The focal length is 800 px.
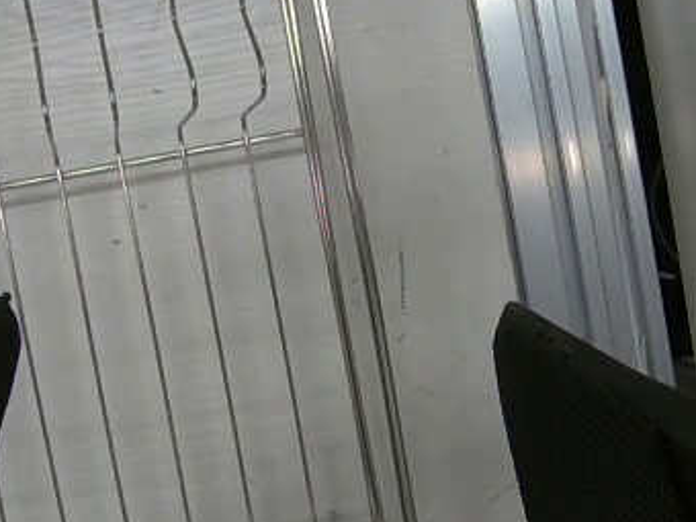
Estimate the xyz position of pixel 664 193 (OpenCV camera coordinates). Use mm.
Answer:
(173, -38, 452)

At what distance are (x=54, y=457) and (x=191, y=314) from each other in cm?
10.3

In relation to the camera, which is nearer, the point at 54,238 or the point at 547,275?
the point at 54,238

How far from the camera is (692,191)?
422mm

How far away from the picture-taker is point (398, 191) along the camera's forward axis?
39.6 centimetres

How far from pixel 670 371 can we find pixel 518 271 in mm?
115

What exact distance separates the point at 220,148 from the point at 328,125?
2.13 inches

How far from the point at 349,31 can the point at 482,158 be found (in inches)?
3.54

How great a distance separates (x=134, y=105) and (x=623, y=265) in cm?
27.0

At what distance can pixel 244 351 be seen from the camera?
0.400 meters

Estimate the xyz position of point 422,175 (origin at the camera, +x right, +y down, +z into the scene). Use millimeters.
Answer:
(36, -42, 397)

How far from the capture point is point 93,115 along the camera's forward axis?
1.265 ft

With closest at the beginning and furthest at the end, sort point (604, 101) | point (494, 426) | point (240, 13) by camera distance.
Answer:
1. point (240, 13)
2. point (494, 426)
3. point (604, 101)

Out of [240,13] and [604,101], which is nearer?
[240,13]

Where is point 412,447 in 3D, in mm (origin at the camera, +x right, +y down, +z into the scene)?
(32, 93, 409)

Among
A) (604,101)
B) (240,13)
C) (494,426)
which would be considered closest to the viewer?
(240,13)

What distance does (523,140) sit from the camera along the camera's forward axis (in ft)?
1.357

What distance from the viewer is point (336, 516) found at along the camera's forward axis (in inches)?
16.19

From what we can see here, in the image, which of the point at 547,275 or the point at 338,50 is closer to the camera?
the point at 338,50

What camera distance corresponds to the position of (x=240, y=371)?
40.2cm

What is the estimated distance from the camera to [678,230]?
443mm

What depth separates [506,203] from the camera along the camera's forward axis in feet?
1.336

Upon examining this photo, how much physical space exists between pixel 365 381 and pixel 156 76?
0.600ft
